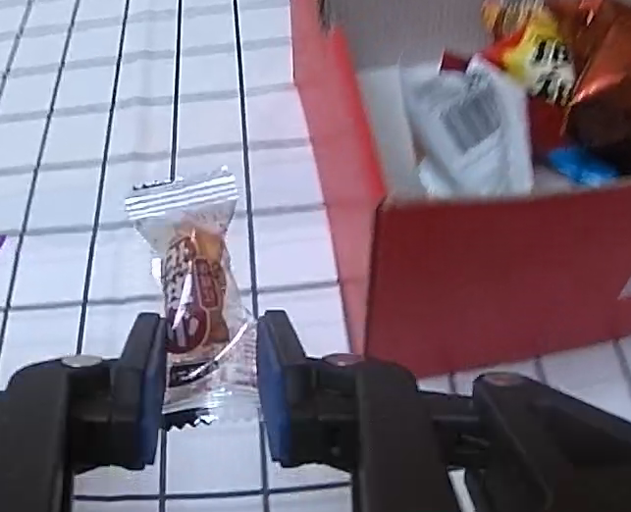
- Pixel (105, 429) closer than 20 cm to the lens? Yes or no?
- Yes.
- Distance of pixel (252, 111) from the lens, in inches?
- 15.7 in.
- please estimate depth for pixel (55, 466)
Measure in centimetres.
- 7.0 cm.
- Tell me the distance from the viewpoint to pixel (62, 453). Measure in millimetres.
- 74 mm.
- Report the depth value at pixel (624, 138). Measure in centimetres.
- 27.3 cm.
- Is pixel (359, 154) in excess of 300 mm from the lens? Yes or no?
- No.
